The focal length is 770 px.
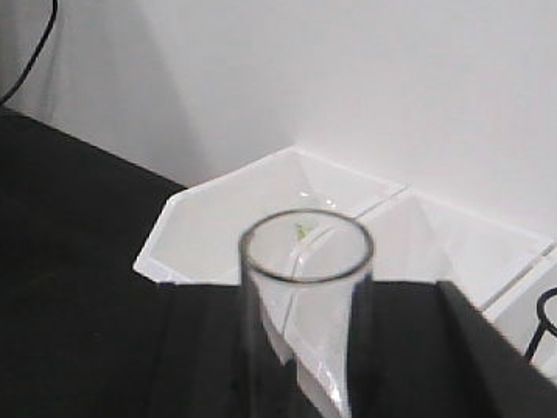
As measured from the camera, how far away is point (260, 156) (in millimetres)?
920

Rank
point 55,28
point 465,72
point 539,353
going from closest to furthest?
point 539,353 < point 465,72 < point 55,28

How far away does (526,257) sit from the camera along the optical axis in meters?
0.673

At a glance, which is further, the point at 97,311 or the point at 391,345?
the point at 97,311

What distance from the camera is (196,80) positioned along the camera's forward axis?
947mm

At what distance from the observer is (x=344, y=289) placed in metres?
0.107

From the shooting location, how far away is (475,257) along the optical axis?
2.454ft

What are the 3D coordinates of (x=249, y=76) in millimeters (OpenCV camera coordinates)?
(-34, -154, 885)

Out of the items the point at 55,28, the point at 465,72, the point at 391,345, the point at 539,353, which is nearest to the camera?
the point at 391,345

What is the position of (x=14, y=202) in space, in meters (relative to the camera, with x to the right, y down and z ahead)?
(-0.329, -0.009, 0.975)

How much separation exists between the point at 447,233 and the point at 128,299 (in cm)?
32.6

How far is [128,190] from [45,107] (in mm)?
279

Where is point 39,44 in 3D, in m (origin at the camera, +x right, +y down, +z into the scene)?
(-0.347, -0.240, 1.111)

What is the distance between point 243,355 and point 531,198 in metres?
0.645

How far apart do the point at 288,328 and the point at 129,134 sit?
1.002m

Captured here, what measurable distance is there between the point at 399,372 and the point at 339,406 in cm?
1.6

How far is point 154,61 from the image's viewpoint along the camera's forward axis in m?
0.988

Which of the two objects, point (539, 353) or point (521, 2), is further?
point (521, 2)

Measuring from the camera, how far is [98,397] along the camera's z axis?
0.302 feet

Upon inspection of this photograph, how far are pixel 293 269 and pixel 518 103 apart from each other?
0.613 meters

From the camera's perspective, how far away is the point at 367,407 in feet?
0.317

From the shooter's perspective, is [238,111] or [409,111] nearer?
[409,111]

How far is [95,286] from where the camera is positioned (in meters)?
0.817
